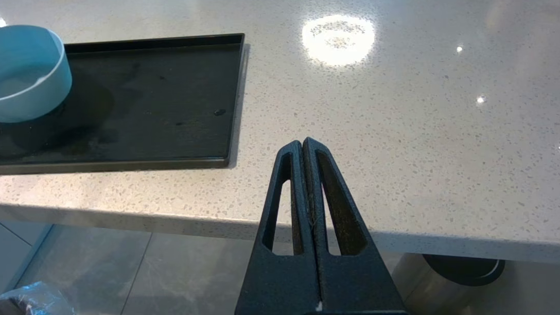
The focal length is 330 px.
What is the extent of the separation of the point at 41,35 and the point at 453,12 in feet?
1.890

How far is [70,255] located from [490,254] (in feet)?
4.196

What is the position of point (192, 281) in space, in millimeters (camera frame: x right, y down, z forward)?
(-283, 403, 1062)

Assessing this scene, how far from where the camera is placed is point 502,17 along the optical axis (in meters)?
0.493

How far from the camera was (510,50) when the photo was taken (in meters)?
0.442

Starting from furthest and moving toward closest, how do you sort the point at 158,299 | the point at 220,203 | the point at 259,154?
the point at 158,299 → the point at 259,154 → the point at 220,203

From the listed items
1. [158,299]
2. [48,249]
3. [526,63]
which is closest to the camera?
[526,63]

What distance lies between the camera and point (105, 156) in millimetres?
354

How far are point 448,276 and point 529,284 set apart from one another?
182mm

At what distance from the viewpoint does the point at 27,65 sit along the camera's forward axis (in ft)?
1.433

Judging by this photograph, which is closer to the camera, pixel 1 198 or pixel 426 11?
pixel 1 198

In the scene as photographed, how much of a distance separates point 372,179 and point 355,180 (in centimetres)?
1.7

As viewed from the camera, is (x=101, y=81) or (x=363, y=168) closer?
(x=363, y=168)

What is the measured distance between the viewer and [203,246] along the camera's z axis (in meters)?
1.137

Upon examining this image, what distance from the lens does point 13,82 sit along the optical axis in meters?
0.429

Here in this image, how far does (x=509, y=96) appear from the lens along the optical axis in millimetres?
384

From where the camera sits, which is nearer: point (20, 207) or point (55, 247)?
point (20, 207)

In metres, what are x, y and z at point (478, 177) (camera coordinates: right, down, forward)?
(0.189, 0.019, 0.314)

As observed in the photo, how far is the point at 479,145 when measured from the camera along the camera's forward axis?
1.113 ft

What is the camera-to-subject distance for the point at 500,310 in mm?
838

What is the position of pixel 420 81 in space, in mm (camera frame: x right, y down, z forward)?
(172, -93, 409)

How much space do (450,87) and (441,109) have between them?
4.4 centimetres

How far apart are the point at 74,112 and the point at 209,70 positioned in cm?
17.4
